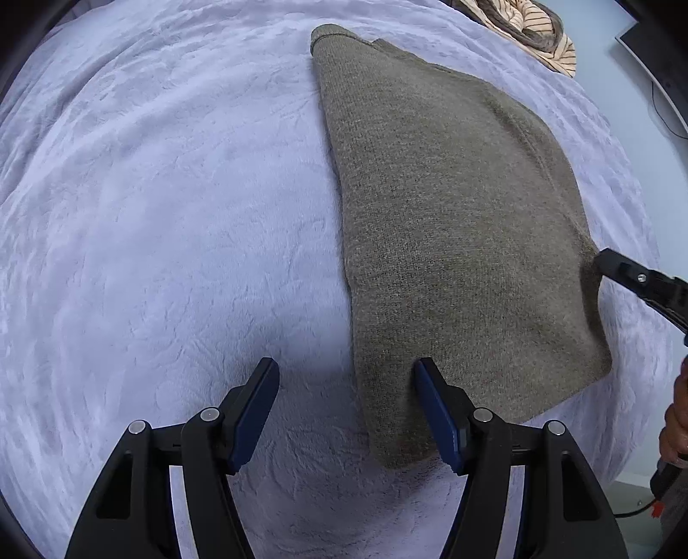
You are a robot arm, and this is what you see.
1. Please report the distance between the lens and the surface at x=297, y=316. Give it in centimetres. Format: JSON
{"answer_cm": 13.6}
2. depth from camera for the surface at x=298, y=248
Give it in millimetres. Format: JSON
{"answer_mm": 142}
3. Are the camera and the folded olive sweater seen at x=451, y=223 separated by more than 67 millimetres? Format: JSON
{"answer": true}
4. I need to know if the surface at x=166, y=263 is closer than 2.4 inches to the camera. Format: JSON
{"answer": false}
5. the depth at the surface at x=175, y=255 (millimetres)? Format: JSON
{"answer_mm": 131}
